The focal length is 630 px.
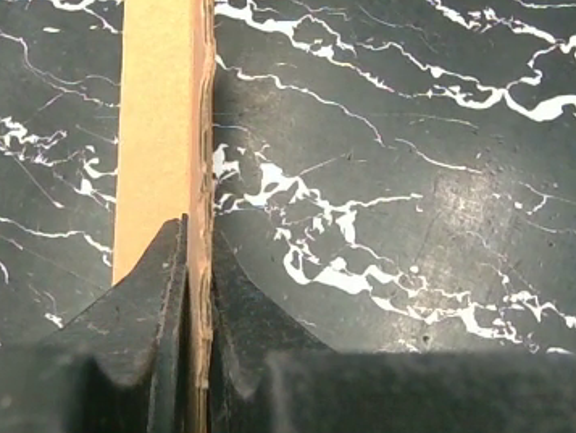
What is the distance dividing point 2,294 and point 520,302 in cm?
29.8

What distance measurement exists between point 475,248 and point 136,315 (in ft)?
1.053

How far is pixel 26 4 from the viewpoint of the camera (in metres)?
0.387

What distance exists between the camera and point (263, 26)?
1.303ft

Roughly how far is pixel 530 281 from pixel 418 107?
119 millimetres

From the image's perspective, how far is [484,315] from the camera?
0.379 meters

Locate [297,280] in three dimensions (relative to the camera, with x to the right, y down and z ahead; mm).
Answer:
(5, 36, 373)

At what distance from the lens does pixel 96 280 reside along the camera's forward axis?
1.191 feet

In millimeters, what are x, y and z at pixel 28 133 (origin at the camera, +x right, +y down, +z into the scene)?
(-161, -51, 374)

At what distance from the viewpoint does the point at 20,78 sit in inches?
14.92

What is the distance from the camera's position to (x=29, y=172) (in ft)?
1.213

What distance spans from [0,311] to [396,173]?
0.247 m

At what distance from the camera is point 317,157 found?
386 millimetres

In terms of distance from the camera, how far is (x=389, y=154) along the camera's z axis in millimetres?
390

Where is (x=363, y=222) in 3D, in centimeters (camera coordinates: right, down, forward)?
(4.3, 0.3, 38.2)

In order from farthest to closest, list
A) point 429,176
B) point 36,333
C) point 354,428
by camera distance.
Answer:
point 429,176 > point 36,333 > point 354,428

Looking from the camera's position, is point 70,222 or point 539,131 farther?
point 539,131

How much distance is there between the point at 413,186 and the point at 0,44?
0.901 ft

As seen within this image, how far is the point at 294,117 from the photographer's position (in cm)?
38.9

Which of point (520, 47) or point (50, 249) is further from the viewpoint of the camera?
point (520, 47)

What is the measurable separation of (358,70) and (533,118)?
0.108 meters

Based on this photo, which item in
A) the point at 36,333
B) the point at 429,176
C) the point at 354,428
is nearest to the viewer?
the point at 354,428
